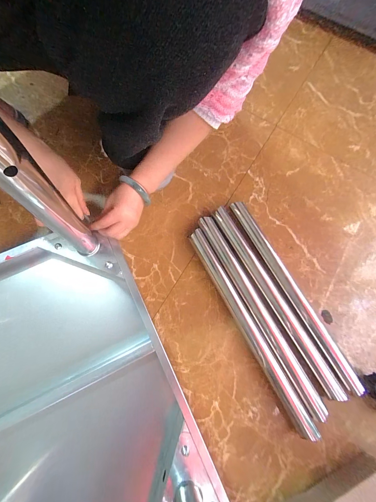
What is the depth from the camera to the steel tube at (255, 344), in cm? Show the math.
Opposite edges: (195, 229), (313, 441)
Actual size parallel to the image plane ≈ 42.6 cm
Apparent size = √((313 − 195)² + (441 − 229)²) = 243 px
Focal length ≈ 220 px
Distance = focal length × actual size / apparent size = 220 × 42.6 / 243 = 38.6 cm
